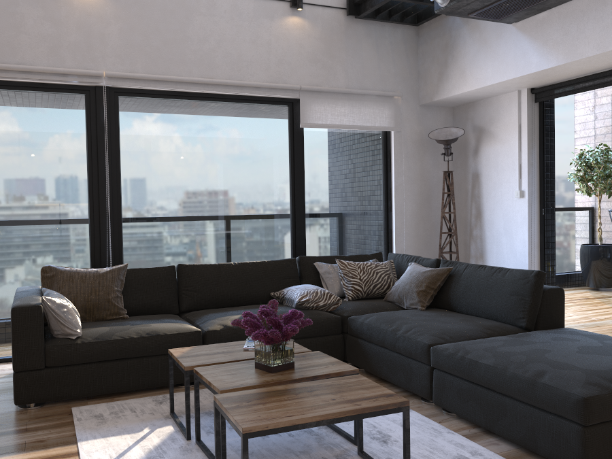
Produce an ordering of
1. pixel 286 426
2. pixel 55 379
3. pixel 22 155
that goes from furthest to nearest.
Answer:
pixel 22 155
pixel 55 379
pixel 286 426

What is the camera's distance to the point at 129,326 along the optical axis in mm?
3714

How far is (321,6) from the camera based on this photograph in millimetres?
5325

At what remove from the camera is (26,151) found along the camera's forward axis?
4477 millimetres

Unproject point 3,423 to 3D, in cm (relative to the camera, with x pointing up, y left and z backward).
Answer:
(-100, 156, -313)

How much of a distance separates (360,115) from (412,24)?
104 centimetres

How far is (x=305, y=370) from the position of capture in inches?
107

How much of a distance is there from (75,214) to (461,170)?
3515 millimetres

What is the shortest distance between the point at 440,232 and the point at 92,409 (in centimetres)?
349

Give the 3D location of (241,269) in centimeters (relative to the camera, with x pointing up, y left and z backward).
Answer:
(-30, 49, -458)

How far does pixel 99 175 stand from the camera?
464 centimetres

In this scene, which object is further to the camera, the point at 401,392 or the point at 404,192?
the point at 404,192

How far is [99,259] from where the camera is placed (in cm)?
467

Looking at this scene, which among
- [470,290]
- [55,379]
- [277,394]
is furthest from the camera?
[470,290]

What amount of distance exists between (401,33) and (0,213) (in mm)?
3786

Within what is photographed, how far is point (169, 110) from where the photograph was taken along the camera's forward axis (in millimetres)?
4894

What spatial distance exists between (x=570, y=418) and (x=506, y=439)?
476mm

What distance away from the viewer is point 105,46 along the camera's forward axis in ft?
15.1

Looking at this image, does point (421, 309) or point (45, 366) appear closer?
point (45, 366)

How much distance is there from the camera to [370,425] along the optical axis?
9.76ft

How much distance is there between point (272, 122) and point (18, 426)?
313cm

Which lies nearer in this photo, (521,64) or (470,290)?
(470,290)

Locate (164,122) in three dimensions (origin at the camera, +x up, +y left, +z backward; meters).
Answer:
(0.86, 1.15, -4.88)
